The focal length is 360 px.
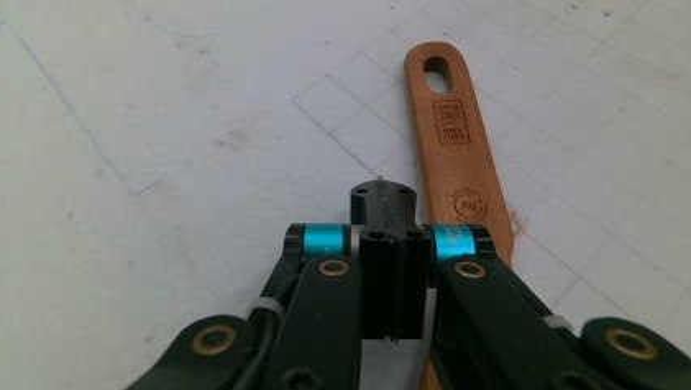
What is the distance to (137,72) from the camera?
0.542 ft

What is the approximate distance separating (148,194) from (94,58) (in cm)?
9.0

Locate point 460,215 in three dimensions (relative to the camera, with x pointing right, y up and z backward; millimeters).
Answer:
(38, -7, -117)

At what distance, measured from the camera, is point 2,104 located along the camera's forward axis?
0.161 metres

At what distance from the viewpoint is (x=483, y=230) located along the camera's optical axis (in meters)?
0.082

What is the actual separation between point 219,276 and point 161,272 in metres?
0.020

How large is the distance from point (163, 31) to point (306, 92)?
0.286ft

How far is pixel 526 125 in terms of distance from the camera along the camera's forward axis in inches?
5.46

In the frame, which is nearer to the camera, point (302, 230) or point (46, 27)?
point (302, 230)

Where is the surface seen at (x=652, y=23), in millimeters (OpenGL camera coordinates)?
(138, 77, -160)

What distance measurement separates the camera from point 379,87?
0.152m

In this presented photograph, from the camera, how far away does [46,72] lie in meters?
0.169

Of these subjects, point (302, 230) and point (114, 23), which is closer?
point (302, 230)

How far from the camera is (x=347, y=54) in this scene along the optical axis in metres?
0.162

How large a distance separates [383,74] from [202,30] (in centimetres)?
9.5

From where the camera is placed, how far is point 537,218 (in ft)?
0.396

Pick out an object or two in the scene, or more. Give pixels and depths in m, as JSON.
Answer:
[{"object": "handle", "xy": [455, 138], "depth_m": 0.130}]
